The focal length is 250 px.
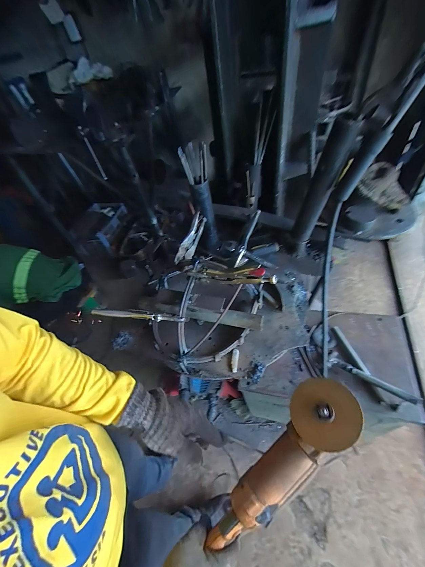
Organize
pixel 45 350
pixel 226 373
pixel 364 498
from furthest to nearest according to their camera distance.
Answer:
1. pixel 364 498
2. pixel 226 373
3. pixel 45 350

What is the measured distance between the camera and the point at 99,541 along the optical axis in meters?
0.276

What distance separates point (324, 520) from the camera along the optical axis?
91.0 centimetres

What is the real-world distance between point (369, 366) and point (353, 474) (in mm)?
582

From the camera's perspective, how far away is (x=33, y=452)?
0.232 metres

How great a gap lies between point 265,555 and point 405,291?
141.7 cm

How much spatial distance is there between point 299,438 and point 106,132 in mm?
1326

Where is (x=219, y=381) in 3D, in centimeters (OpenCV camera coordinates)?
(2.4, 35.9, 89.9)

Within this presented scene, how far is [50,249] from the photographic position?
190.2 centimetres

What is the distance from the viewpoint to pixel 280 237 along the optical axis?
761 millimetres

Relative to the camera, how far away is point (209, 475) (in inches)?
41.57

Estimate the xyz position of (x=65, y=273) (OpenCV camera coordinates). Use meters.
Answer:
(-0.824, -0.054, 1.378)

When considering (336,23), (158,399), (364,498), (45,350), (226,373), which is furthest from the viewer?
(336,23)

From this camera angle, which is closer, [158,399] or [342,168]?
[158,399]

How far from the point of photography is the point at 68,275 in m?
1.392

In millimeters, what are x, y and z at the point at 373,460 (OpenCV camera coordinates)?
(659, 721, 1000)

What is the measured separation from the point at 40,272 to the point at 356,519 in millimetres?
1784

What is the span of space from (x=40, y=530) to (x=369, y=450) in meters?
1.235

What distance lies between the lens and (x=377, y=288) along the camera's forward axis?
4.787ft

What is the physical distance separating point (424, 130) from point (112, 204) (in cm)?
199.4

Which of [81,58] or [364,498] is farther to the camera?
[81,58]

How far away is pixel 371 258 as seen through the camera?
158.6cm
